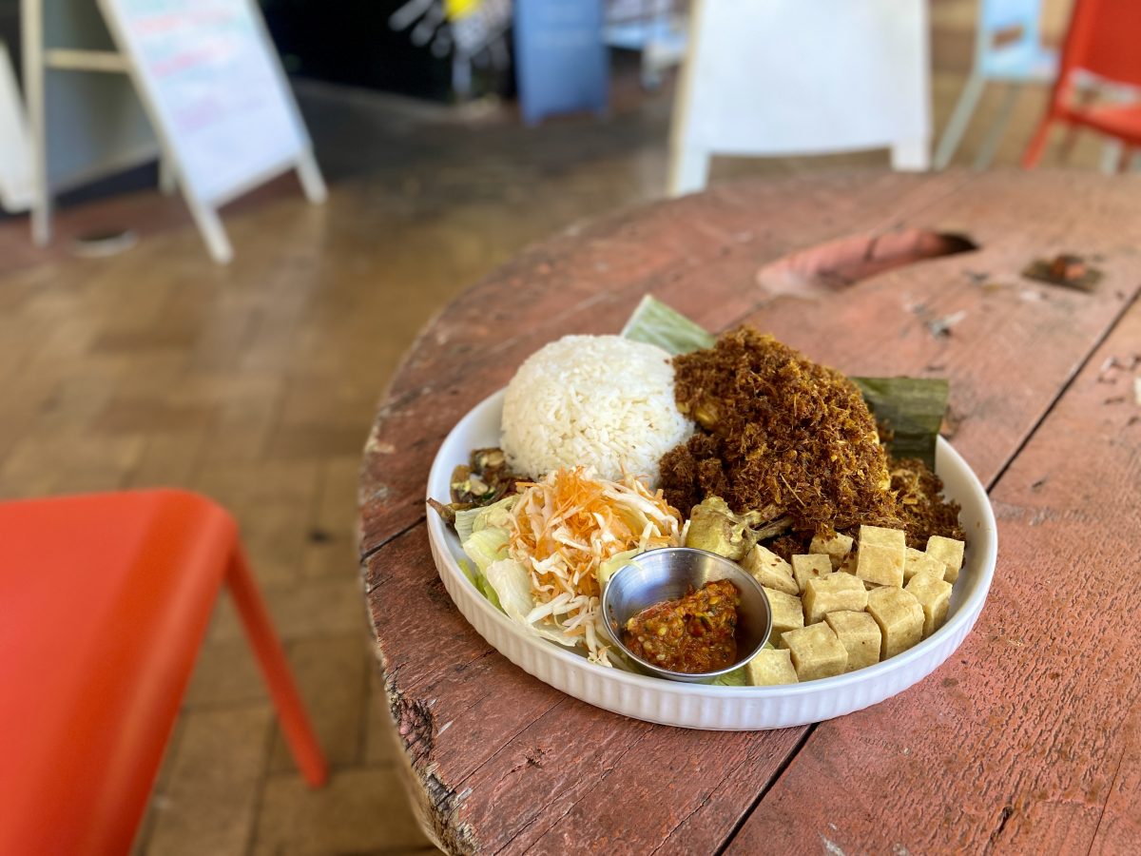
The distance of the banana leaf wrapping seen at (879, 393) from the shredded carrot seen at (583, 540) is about 20.3cm.
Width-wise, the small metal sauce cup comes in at 7.3cm.
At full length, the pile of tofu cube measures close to 10.1cm.
